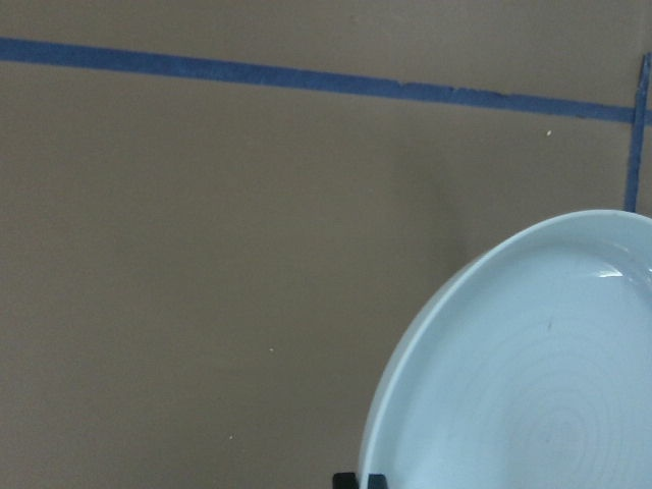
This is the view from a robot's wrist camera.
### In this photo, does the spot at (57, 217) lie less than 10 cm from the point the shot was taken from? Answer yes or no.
no

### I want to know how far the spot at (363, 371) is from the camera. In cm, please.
Close to 28 cm.

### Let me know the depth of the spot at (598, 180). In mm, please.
309 mm or so.

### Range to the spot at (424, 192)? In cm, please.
Roughly 28 cm.

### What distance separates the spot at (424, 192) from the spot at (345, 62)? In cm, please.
Around 8 cm, point to point.

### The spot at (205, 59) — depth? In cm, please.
Roughly 24 cm.

